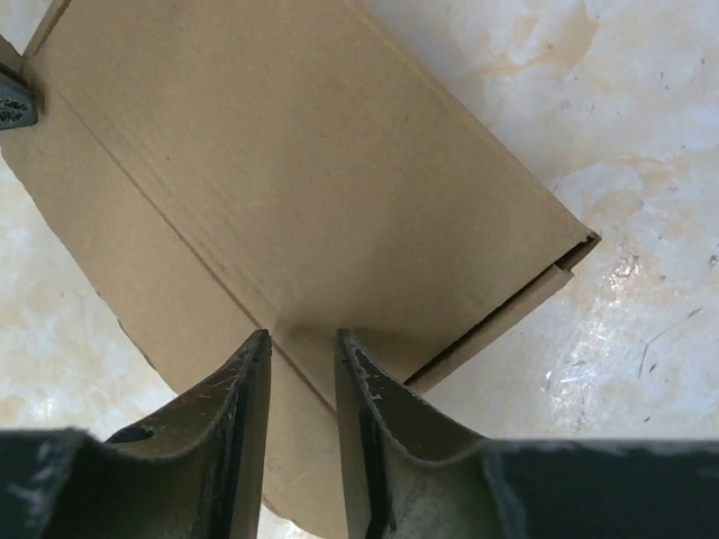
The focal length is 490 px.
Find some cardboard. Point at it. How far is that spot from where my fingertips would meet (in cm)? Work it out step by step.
Where the fingertips would meet: pixel (303, 339), depth ≈ 14.9 cm
Cardboard: pixel (274, 188), depth ≈ 15.0 cm
Ahead = object depth − fingertip depth = 15.0 − 14.9 = 0.1 cm
Right of the fingertips ≈ -0.9 cm
Down from the fingertips ≈ -4.6 cm
Total distance = √(ahead² + right² + down²) = √(0.1² + (-0.9)² + (-4.6)²) = 4.7 cm
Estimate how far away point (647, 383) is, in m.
0.169
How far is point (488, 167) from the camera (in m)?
0.130
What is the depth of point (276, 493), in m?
0.164
